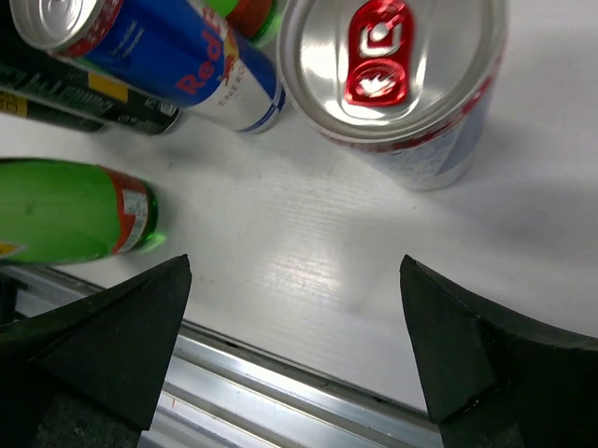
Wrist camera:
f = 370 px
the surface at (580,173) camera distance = 17.8 cm
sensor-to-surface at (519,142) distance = 18.8 cm
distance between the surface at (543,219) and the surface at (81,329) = 20.0 cm
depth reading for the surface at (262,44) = 24.5 cm
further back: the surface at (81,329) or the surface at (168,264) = the surface at (168,264)
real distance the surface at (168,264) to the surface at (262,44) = 17.6 cm
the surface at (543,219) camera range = 18.4 cm
